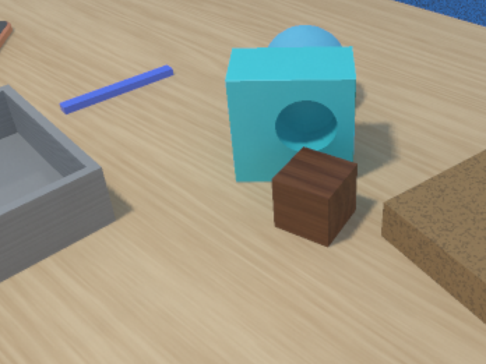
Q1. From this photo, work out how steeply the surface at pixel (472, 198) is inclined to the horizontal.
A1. 0°.

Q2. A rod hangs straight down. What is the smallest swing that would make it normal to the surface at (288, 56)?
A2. 0°.

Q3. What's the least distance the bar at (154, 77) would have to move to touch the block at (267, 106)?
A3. 11 cm.

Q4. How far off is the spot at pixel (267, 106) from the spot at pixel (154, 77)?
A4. 16 cm.

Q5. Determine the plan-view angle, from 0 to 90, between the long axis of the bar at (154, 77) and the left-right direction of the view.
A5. 35°.

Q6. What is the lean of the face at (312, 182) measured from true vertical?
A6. 90°.

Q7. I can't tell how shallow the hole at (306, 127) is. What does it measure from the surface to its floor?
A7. 2 cm.

